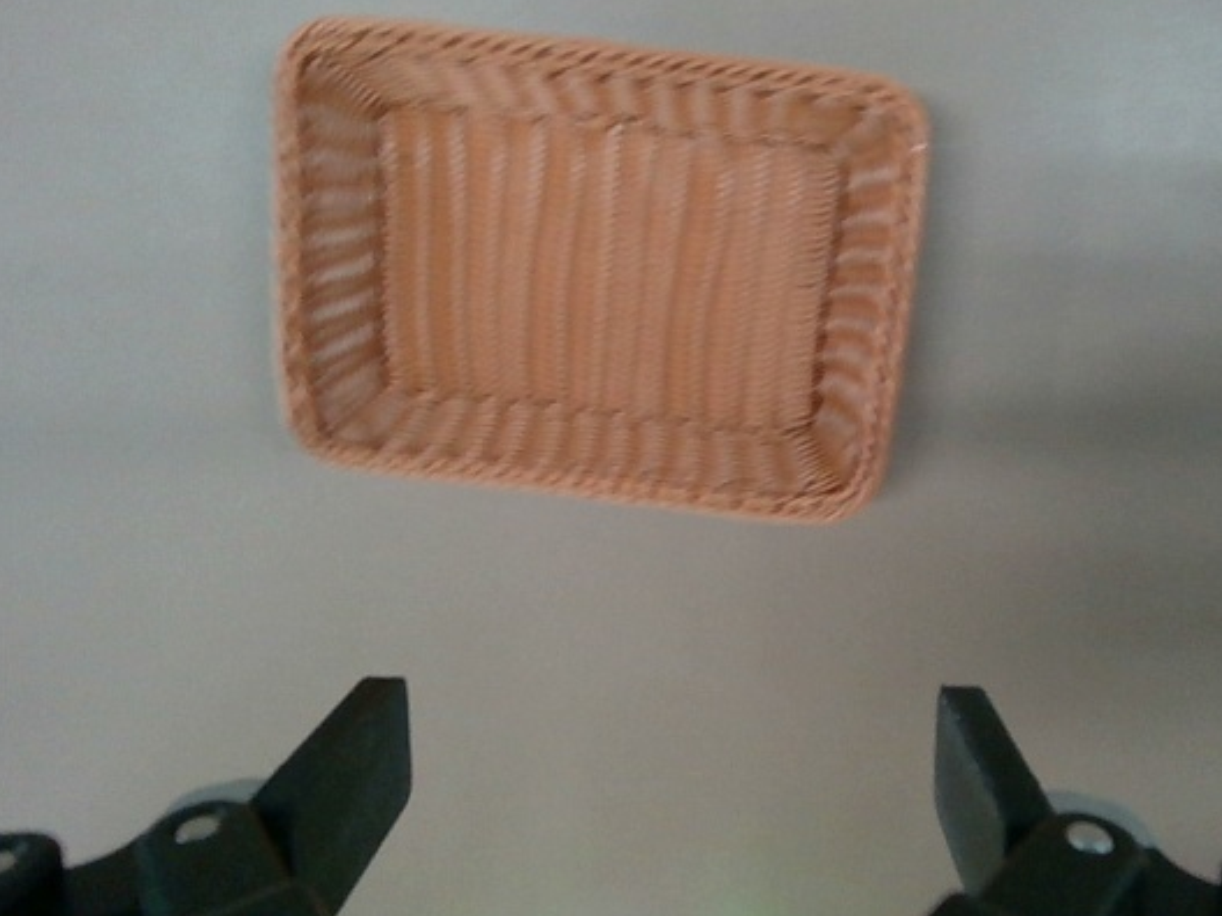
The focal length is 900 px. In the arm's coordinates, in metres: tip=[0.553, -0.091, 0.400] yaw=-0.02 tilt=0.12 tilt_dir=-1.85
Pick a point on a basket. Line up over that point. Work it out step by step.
Basket: pixel (875, 293)
Spot straight below the gripper: (733, 366)
Offset right in the image ≈ 0.080 m
Offset up in the image ≈ 0.049 m
Image right, in the arm's axes = (cos(yaw), sin(yaw)) = (cos(-0.02), sin(-0.02)) = (1.000, -0.020)
Image up, in the arm's axes = (-sin(yaw), cos(yaw)) = (0.020, 1.000)
Move = offset right · image right + offset up · image up = 0.080 · (1.000, -0.020) + 0.049 · (0.020, 1.000) = (0.081, 0.047) m
Goal = tip + move = (0.553, -0.091) + (0.081, 0.047) = (0.634, -0.044) m
Length of the move = √(0.081² + 0.047²) = 0.094 m
Lined up before the move (within 0.02 m)? 0.094 ≥ 0.02, so no
